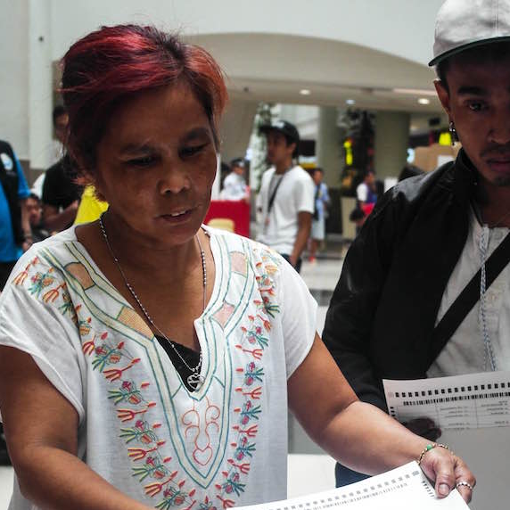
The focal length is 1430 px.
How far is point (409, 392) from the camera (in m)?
1.859
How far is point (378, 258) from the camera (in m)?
2.115
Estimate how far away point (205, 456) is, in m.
1.800
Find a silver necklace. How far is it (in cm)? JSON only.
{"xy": [129, 289], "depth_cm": 182.9}
